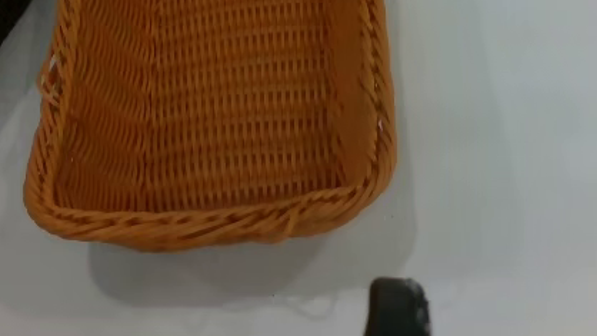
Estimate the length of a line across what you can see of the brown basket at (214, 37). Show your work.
True size ~ 19.6 cm
Opposite edges: (53, 32), (386, 32)
Size in the image = 386 - 53 = 333 px
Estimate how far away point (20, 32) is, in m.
0.632
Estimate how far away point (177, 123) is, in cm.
56.5
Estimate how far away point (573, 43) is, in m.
0.562
